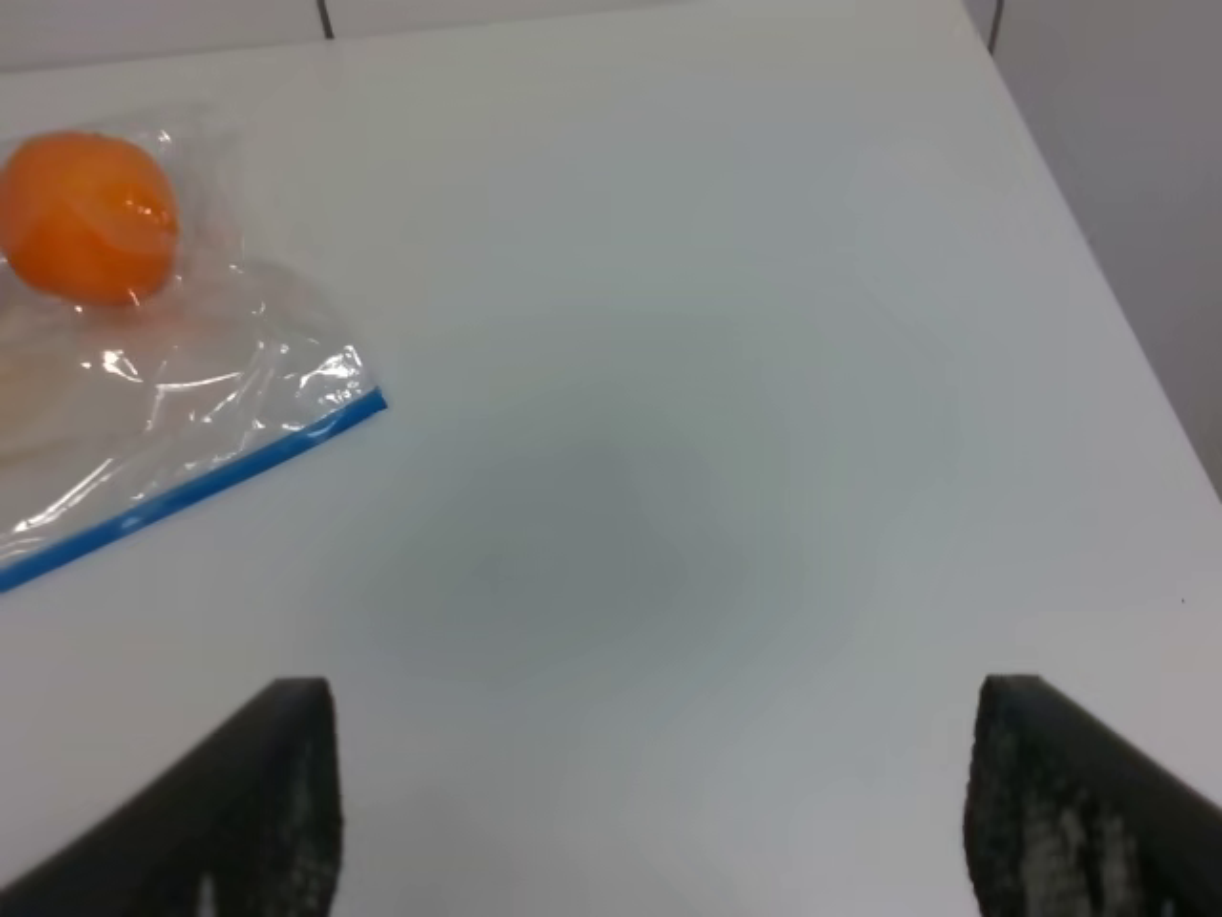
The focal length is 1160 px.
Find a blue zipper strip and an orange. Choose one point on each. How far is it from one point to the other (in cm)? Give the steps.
Blue zipper strip: at (367, 405), depth ≈ 49.4 cm
Orange: at (86, 199), depth ≈ 48.7 cm
Offset in the image plane ≈ 14.2 cm
Depth offset = 49.4 - 48.7 = 0.7 cm
Straight-line distance = √(offset in the image plane² + depth offset²) = √(14.2² + 0.7²) = 14.2 cm
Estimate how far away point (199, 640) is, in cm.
42.8
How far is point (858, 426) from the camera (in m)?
0.483
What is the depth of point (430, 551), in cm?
45.0
